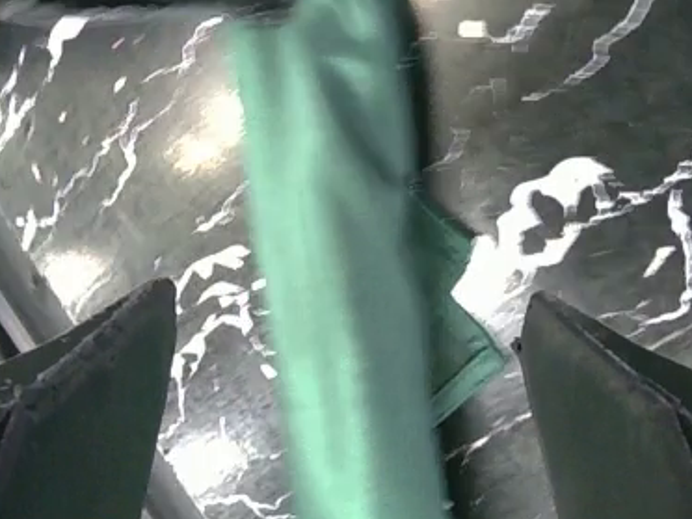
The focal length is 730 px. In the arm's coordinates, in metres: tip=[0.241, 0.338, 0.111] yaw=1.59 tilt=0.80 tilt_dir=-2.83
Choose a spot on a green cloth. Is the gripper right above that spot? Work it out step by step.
Green cloth: at (380, 350)
Spot straight below the gripper: (429, 235)
Offset right in the picture ~ -0.009 m
Offset up in the picture ~ -0.031 m
Picture right, in the arm's axes = (cos(yaw), sin(yaw)) = (cos(1.59), sin(1.59)) = (-0.019, 1.000)
Picture up, in the arm's axes = (-sin(yaw), cos(yaw)) = (-1.000, -0.019)
Move = offset right * picture right + offset up * picture up = -0.009 * (-0.019, 1.000) + (-0.031) * (-1.000, -0.019) = (0.031, -0.008) m
New position = tip + move = (0.241, 0.338) + (0.031, -0.008) = (0.272, 0.330) m
Distance to move = sqrt(0.031**2 + (-0.008)**2) = 0.032 m
Lined up (within 0.02 m)? 0.032 >= 0.02, so no
